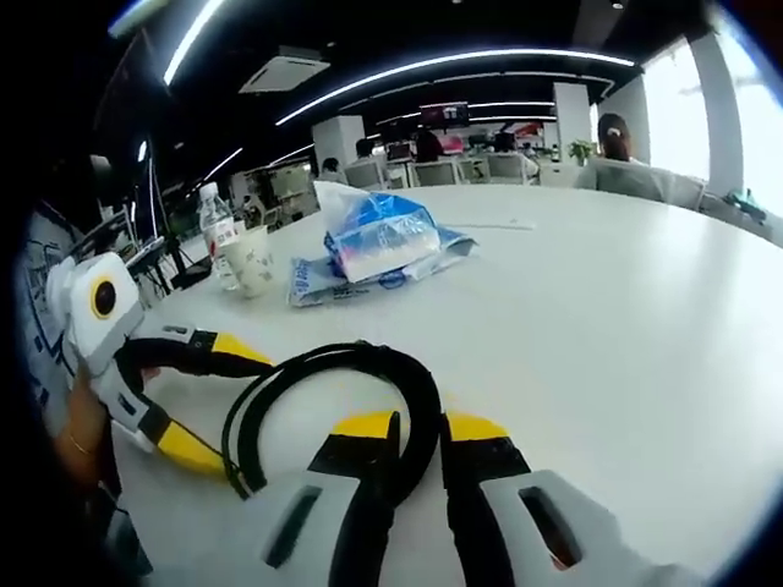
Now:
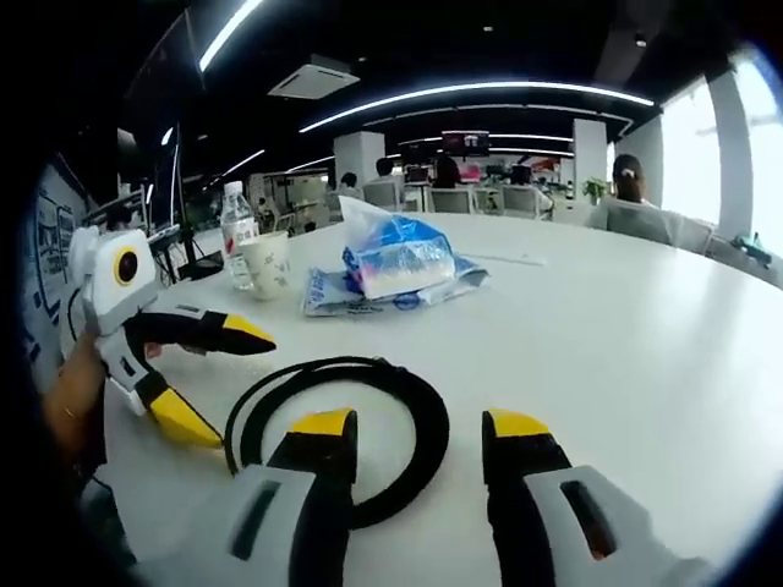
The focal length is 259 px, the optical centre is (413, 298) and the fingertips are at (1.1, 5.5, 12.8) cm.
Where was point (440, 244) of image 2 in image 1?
[422, 217]
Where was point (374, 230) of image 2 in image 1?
[352, 210]
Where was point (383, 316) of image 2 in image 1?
[369, 297]
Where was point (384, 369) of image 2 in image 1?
[368, 351]
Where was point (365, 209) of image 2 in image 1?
[343, 192]
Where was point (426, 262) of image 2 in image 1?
[408, 236]
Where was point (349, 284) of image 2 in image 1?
[333, 269]
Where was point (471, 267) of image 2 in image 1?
[458, 237]
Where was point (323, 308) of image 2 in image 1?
[309, 297]
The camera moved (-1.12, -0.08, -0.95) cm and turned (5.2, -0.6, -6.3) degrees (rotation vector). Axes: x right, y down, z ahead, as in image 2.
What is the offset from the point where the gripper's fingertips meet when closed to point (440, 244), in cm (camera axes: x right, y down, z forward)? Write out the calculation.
Match in image 1: (422, 217)
Lens distortion: small
Corrected for the turn = (422, 217) rotated by (-5.2, 0.6, 6.3) degrees = (432, 244)
Parallax in x = 432 - 440 = -8 px, too small to triangulate
Depth by eye ~ 27.0 cm
Right of the camera = (x - centre x) * depth / focal length = (440 - 413) * 27.0 / 259 = 2.8 cm
Down from the camera = (y - centre y) * depth / focal length = (244 - 298) * 27.0 / 259 = -5.6 cm
From the fingertips = (right, down, depth) - fingertips = (2.8, -5.6, 27.0) - (1.1, 5.5, 12.8) = (1.7, -11.1, 14.2) cm
Would the fingertips close on that exact spot? no
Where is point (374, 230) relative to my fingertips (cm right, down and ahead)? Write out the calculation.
Match in image 1: (352, 210)
Lens distortion: too large to triangulate
Depth by eye ~ 27.6 cm
Right of the camera ~ -4.2 cm
Down from the camera ~ -7.4 cm
From the fingertips = (right, down, depth) - fingertips = (-4.2, -7.4, 27.6) - (1.1, 5.5, 12.8) = (-5.3, -12.9, 14.8) cm
Would the fingertips close on that exact spot? no
